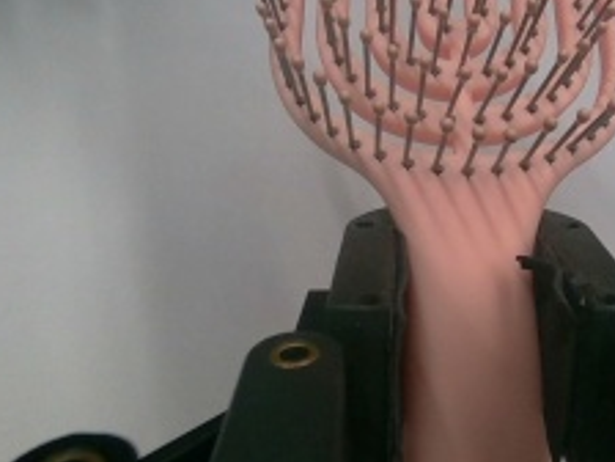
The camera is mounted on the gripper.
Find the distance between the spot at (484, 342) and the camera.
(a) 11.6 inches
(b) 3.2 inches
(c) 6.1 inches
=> b
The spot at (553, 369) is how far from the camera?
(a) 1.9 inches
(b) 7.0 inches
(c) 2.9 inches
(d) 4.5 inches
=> c
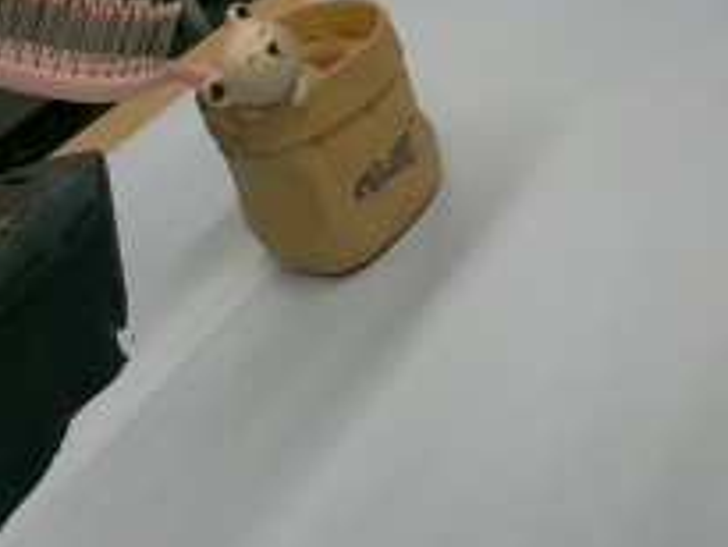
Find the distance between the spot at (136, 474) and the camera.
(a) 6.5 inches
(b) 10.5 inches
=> b
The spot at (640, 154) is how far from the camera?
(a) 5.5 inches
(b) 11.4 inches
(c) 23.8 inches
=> b
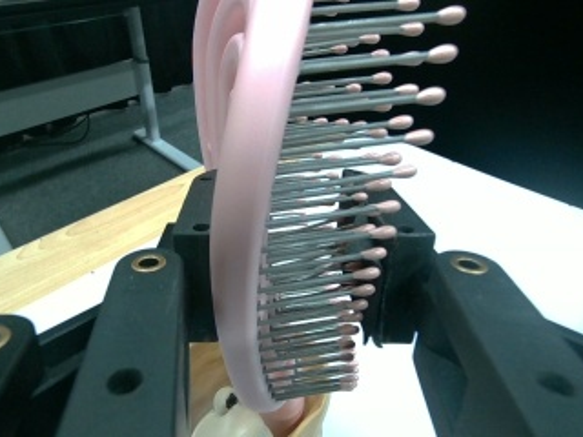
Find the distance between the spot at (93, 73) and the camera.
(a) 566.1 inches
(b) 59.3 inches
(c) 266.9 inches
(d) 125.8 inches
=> b
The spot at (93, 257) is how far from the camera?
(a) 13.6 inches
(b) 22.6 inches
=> a
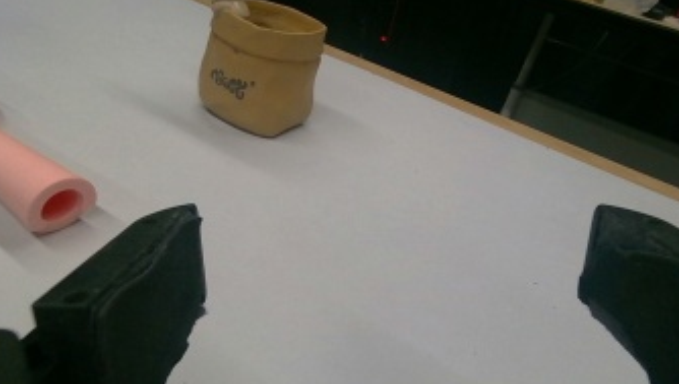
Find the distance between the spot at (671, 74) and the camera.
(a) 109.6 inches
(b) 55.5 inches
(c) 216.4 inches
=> b
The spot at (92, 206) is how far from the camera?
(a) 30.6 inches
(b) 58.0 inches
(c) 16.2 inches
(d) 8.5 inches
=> d
